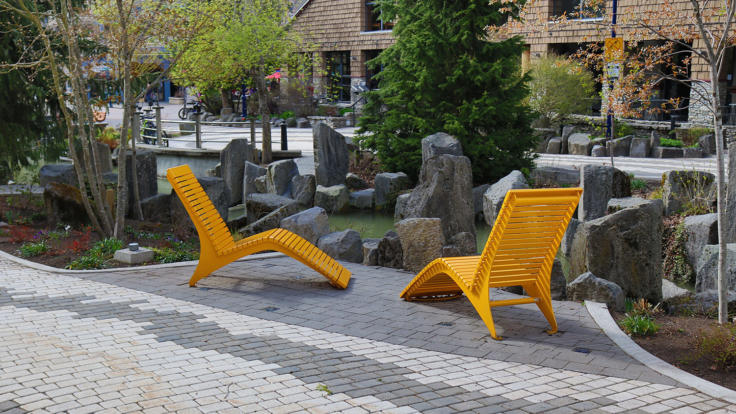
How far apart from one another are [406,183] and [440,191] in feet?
16.8

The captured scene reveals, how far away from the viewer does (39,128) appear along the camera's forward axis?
40.4 ft

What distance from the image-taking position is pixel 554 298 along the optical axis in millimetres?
6820

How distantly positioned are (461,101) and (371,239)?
751 cm

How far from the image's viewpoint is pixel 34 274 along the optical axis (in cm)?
744

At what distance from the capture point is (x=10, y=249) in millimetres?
8750

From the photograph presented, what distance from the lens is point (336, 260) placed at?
8.73 m

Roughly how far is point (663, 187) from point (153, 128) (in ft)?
57.6

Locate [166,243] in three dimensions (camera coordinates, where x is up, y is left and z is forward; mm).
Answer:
(-506, 2771, 9258)

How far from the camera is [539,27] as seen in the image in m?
5.95

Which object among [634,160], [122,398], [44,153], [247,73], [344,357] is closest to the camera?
[122,398]

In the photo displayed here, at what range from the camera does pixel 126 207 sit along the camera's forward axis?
38.5 feet

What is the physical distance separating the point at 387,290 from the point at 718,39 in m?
3.87

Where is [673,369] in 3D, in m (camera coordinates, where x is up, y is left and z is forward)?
(-1.10, -2.07, 4.55)

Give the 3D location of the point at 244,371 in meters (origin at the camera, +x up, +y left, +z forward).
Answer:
(-1.10, 0.83, 4.50)

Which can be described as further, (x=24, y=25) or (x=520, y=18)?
(x=24, y=25)

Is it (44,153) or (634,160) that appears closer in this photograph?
(44,153)

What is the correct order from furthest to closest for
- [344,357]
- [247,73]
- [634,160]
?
[247,73] → [634,160] → [344,357]

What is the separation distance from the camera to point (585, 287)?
20.5ft

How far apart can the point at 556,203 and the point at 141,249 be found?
517cm

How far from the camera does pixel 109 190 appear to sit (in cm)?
1050

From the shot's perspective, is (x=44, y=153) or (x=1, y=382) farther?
(x=44, y=153)

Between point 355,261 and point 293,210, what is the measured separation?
8.21ft
